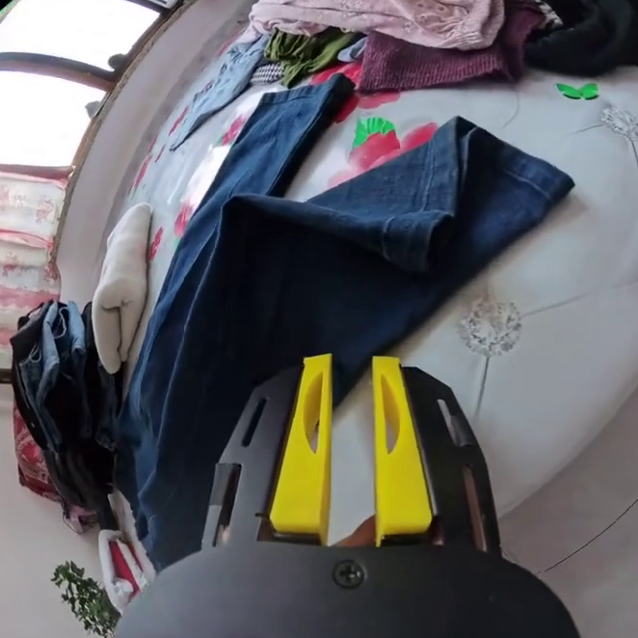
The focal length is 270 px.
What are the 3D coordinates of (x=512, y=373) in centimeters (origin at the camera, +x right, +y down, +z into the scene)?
(10.8, 2.7, 12.5)

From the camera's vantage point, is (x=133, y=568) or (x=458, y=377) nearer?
(x=458, y=377)

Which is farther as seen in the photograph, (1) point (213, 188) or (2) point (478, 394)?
(1) point (213, 188)

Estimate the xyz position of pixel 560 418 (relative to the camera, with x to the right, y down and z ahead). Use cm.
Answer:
(12.9, 4.8, 10.2)

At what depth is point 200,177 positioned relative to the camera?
1.651ft

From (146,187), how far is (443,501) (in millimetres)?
1282

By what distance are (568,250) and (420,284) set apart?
3.84 inches

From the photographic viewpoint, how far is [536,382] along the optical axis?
0.378 feet

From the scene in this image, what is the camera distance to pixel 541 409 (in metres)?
0.110

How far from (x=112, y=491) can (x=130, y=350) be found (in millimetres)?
826

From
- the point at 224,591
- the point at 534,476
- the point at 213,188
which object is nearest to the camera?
the point at 224,591

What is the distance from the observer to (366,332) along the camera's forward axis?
0.601ft

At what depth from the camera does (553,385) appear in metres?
0.108

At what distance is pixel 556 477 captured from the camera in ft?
0.308

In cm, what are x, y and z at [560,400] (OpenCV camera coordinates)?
(12.9, 3.8, 10.4)

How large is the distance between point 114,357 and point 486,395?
798 millimetres

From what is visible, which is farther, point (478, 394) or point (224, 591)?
point (478, 394)

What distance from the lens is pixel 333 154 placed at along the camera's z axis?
0.262 meters

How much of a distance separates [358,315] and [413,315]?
0.128 feet

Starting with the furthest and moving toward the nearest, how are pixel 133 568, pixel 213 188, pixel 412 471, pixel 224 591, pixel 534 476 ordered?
pixel 133 568 → pixel 213 188 → pixel 534 476 → pixel 412 471 → pixel 224 591

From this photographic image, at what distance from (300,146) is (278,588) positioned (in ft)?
1.135

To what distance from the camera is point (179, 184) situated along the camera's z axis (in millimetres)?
601

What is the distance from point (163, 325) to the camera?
38.9cm
